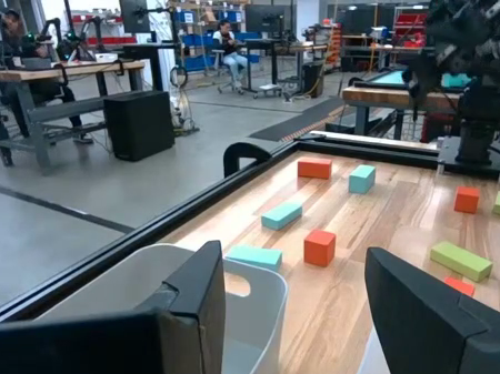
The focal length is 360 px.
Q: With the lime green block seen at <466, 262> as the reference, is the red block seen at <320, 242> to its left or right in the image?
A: Left
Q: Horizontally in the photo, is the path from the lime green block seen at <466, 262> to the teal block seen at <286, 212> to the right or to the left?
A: Left
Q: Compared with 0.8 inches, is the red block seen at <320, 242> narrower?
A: No
